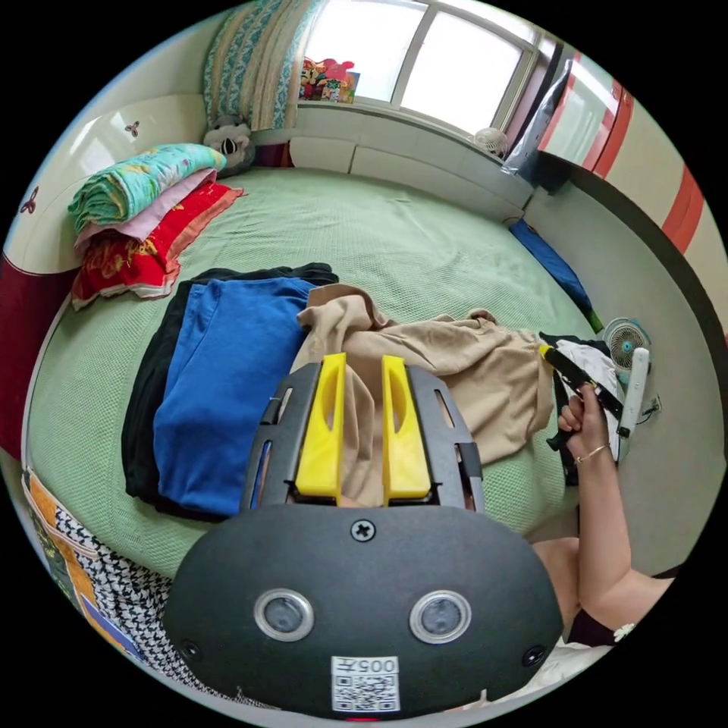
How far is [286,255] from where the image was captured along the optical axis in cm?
42.8

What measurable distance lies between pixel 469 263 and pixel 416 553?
2.500 ft

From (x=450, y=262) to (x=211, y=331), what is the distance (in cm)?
63.5

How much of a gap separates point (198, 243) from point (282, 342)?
0.492 m

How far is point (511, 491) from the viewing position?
0.901 ft

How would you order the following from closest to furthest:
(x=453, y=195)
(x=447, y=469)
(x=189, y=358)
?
(x=447, y=469), (x=189, y=358), (x=453, y=195)

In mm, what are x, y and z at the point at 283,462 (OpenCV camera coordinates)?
(-29, 33, 67)

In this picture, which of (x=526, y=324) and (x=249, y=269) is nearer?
(x=249, y=269)

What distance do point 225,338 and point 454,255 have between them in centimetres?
69.4

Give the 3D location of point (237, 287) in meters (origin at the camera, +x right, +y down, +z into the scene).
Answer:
(-0.178, -0.114, 0.253)

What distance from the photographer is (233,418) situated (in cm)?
19.4

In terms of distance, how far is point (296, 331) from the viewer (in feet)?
0.833

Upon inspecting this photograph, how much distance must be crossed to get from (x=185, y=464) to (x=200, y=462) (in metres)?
0.020

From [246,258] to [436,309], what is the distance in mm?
442

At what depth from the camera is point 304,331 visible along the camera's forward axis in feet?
0.842

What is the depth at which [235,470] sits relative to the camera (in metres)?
0.183

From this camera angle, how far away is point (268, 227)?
19.07 inches

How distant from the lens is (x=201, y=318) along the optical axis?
0.221m

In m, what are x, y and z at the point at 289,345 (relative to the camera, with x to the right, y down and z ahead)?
(-0.092, -0.028, 0.245)

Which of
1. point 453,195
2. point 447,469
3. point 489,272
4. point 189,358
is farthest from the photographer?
point 453,195

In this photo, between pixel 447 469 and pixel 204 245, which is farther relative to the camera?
pixel 204 245

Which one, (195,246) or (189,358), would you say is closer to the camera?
(189,358)

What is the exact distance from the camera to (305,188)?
2.298 feet
